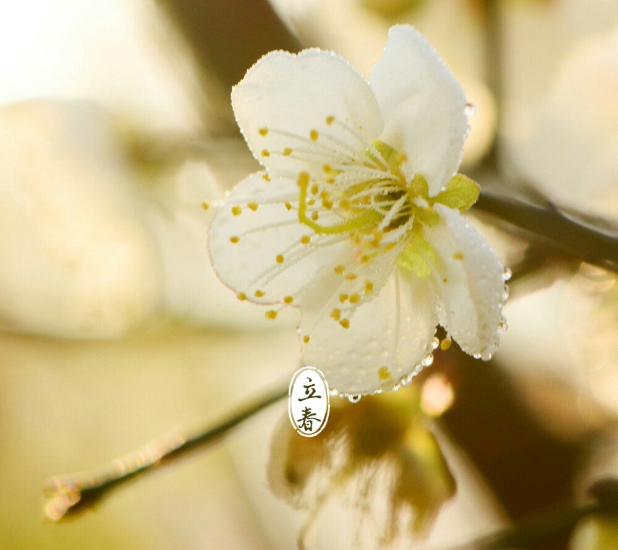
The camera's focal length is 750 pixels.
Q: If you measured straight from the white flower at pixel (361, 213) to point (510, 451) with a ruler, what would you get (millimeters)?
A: Close to 28 mm.
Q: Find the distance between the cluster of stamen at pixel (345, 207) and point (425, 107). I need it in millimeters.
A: They're about 10 mm apart.
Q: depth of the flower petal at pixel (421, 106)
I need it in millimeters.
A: Depth: 48 mm.
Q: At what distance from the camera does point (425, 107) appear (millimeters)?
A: About 48 mm from the camera.
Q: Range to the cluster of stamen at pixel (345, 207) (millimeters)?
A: 54 mm from the camera.
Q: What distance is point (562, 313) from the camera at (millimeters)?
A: Maybe 69 mm.
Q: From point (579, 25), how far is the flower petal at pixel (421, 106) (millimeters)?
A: Somewhere around 30 mm.
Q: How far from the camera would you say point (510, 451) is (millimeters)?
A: Close to 68 mm.
